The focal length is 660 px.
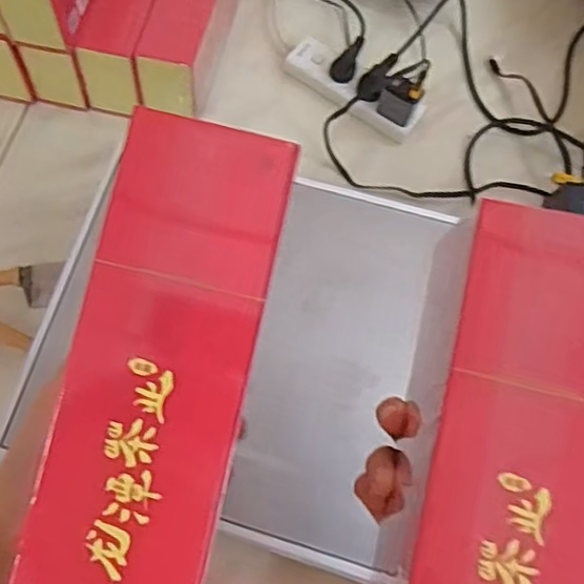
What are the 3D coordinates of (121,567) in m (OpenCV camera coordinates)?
(-0.061, 0.096, 0.236)

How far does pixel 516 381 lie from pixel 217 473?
0.359 ft

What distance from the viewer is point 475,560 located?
9.60 inches

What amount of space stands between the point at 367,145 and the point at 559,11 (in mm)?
334

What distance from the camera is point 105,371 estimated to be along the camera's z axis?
0.239m

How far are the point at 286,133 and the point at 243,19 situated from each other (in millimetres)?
172

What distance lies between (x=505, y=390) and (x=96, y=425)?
0.146 meters

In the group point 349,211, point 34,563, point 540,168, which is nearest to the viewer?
point 34,563

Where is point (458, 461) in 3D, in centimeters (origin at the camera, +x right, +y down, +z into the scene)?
(5.6, 5.8, 24.7)

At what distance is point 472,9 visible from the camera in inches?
34.75

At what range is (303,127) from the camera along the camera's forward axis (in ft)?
2.641

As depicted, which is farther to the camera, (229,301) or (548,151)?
(548,151)

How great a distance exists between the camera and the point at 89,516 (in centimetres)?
23.7

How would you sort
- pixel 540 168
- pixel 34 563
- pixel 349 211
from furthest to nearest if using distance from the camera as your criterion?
pixel 540 168
pixel 349 211
pixel 34 563

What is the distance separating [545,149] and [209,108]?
1.302 ft

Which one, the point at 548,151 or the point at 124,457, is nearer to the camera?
the point at 124,457

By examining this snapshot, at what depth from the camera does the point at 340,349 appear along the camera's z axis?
59.7 centimetres

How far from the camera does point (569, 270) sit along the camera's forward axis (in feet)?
0.811

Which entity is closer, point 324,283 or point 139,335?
point 139,335

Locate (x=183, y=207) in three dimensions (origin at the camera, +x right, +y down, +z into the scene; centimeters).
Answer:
(-4.1, -3.2, 24.4)

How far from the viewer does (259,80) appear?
81.4 cm

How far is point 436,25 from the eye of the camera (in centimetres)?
85.5

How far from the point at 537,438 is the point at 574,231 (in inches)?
2.88
